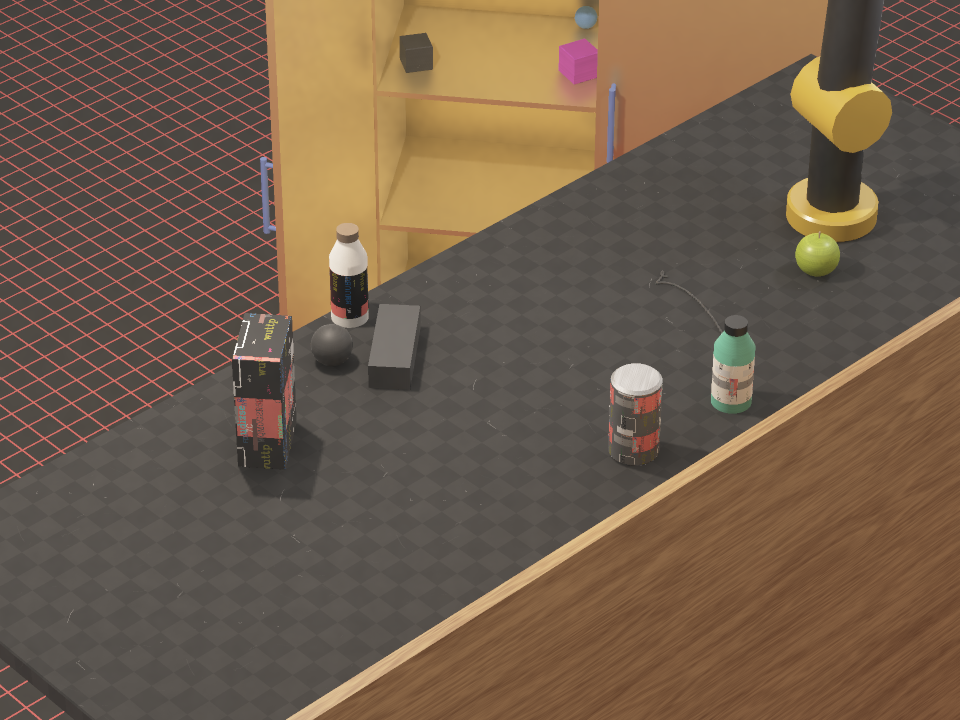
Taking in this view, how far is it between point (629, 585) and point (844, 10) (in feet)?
3.11

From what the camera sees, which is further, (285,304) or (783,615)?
(285,304)

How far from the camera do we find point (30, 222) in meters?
5.86

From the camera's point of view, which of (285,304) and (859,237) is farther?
(285,304)

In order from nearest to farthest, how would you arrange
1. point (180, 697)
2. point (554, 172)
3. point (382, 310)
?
point (180, 697), point (382, 310), point (554, 172)

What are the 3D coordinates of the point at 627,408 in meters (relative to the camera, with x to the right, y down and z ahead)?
(0.187, 0.062, 3.863)

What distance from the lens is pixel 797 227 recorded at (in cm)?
433.6

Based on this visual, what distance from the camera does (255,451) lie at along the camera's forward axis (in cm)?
390.0

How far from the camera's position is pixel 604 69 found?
5.08 meters

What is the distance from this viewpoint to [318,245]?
5098mm

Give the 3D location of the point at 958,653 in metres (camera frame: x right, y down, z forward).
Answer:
(0.685, 0.420, 4.357)

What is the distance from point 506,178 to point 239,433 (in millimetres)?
1679

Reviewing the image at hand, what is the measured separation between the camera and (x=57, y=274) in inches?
225.44

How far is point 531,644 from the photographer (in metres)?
3.55

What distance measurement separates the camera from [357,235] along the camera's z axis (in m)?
4.09

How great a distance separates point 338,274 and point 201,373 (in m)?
1.41

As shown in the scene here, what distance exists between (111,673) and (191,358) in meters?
1.95
